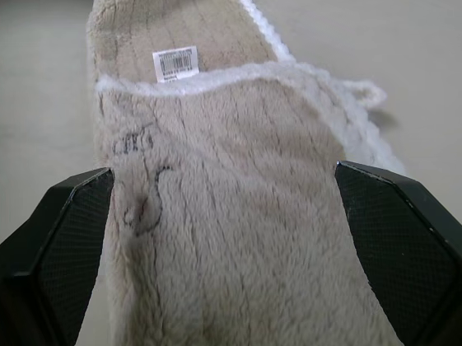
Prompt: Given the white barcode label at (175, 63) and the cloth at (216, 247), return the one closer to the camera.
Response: I'd say the cloth.

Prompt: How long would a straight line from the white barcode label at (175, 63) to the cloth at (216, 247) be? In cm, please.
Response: Estimated: 9.6 cm.

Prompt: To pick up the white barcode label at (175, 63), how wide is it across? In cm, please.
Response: Something like 1.5 cm.

